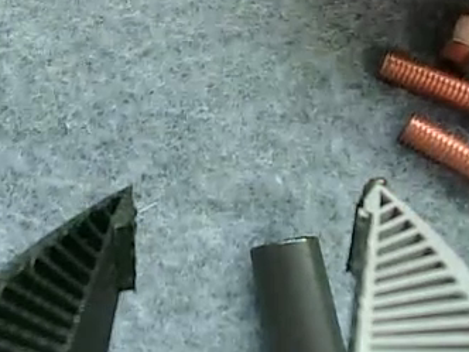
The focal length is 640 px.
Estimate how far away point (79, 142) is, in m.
0.18
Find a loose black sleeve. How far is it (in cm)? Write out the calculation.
Location: (298, 310)
Opposite edges: (260, 323), (333, 306)
Span in pixels = √((333 − 260)² + (323 − 306)²) = 75 px
Actual span ≈ 1.8 cm
Depth = focal length × actual span / span in pixels = 640 × 1.8 / 75 = 15.4 cm
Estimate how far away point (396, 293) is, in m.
0.10
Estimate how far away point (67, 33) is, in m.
0.20
